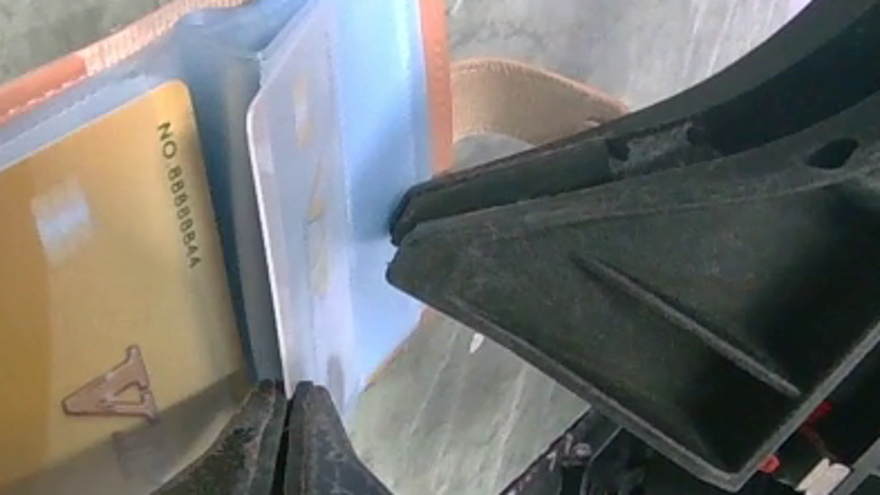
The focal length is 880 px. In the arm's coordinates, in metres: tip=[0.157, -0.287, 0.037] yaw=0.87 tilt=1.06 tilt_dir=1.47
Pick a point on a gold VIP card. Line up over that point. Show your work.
Gold VIP card: pixel (54, 299)
Spot straight below the gripper: (197, 365)
Gap right in the picture ≈ -0.040 m
Gap up in the picture ≈ 0.028 m
Picture right, in the arm's axes = (cos(yaw), sin(yaw)) = (cos(0.87), sin(0.87)) = (0.645, 0.764)
Picture up, in the arm's axes = (-sin(yaw), cos(yaw)) = (-0.764, 0.645)
Move = gap right × picture right + gap up × picture up = -0.040 × (0.645, 0.764) + 0.028 × (-0.764, 0.645) = (-0.047, -0.013) m
Goal = tip + move = (0.157, -0.287) + (-0.047, -0.013) = (0.110, -0.300) m
Distance to move = √((-0.047)² + (-0.013)²) = 0.049 m
Lined up before the move (within 0.02 m)? 0.049 ≥ 0.02, so no
